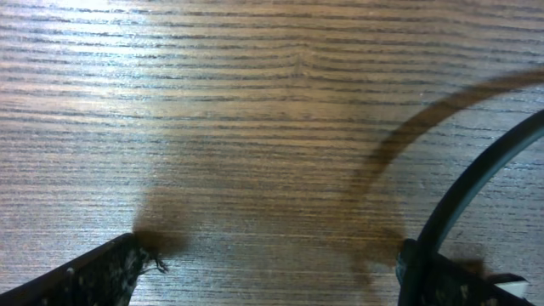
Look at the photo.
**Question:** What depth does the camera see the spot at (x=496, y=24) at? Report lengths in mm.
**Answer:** about 78 mm

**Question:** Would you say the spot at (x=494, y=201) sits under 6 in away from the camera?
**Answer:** yes

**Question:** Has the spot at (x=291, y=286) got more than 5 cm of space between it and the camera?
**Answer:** yes

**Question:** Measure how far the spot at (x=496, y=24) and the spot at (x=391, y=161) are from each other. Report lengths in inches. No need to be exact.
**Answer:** about 2 in

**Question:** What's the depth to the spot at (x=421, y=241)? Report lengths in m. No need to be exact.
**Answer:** about 0.09 m

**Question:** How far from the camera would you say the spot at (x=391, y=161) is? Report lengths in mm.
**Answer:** about 89 mm

